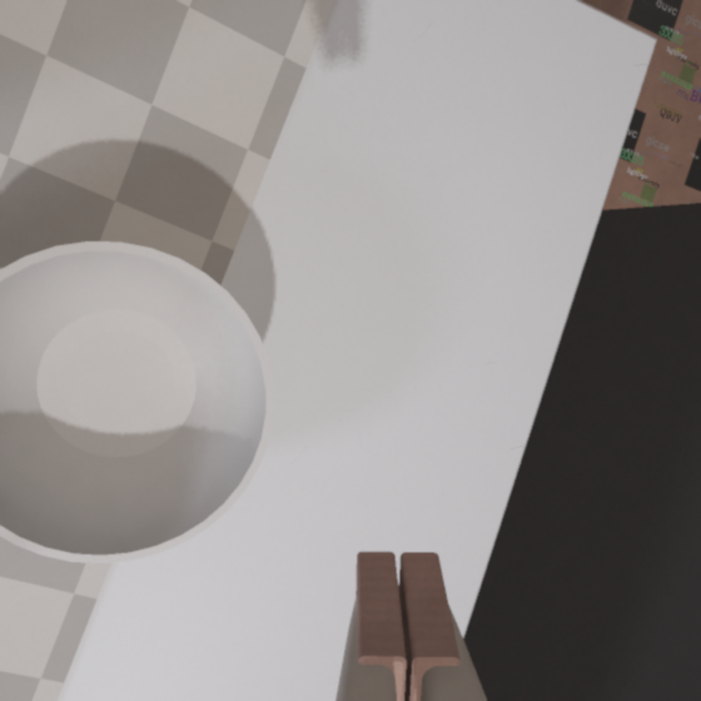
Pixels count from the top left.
Please report the distance between the lens and the surface at (x=3, y=68). Report lengths in inches. A rough figure will do.
Approximately 9 inches.
camera to the bowl @ (x=123, y=402) distance pls
Report lengths in inches. A rough figure will do.
Roughly 10 inches from the viewpoint.
Pick the nearer of the surface at (x=188, y=555) and the surface at (x=662, y=605).
The surface at (x=188, y=555), it seems.
From the camera's point of view, which is nearer: the surface at (x=630, y=343) or the surface at (x=311, y=245)?
The surface at (x=311, y=245) is in front.
Is distance camera to the surface at (x=284, y=462) smaller than 6.7 inches? Yes or no?
No
